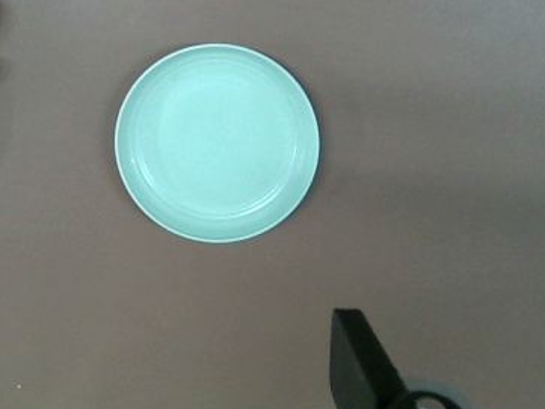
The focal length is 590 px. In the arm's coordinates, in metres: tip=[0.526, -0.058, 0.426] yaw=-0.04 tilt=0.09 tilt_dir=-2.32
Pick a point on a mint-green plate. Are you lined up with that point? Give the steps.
Mint-green plate: at (216, 132)
Spot straight below the gripper: (210, 115)
Offset right in the image ≈ 0.006 m
Offset up in the image ≈ -0.016 m
Image right, in the arm's axes = (cos(yaw), sin(yaw)) = (cos(-0.04), sin(-0.04)) = (0.999, -0.040)
Image up, in the arm's axes = (-sin(yaw), cos(yaw)) = (0.040, 0.999)
Move = offset right × image right + offset up × image up = 0.006 × (0.999, -0.040) + (-0.016) × (0.040, 0.999) = (0.005, -0.016) m
Target = tip + move = (0.526, -0.058) + (0.005, -0.016) = (0.531, -0.074) m
Length of the move = √(0.005² + (-0.016)²) = 0.017 m
Lined up (within 0.02 m)? 0.017 < 0.02, so yes
